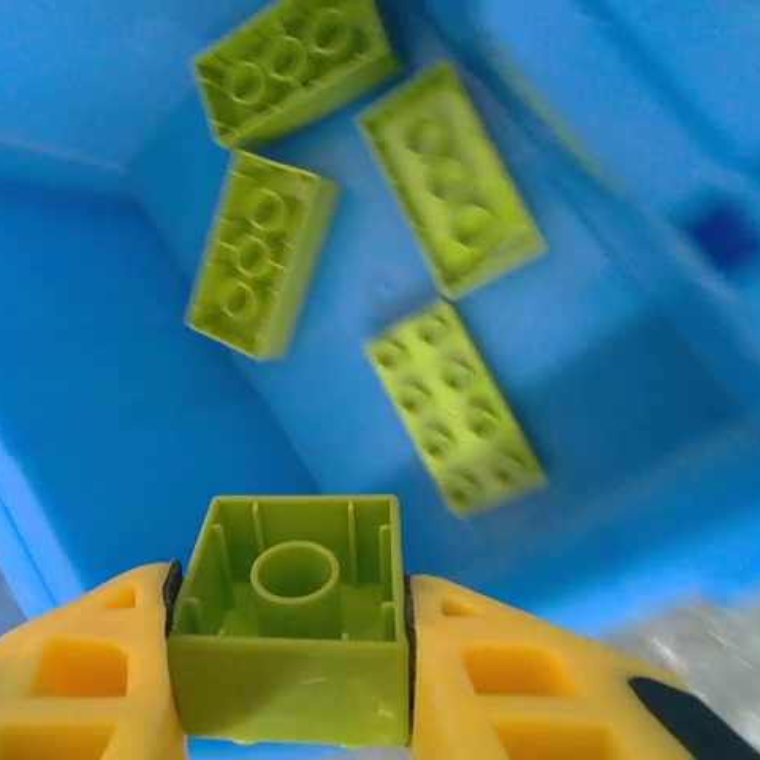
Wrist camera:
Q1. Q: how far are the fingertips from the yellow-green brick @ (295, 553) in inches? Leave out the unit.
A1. 0.3

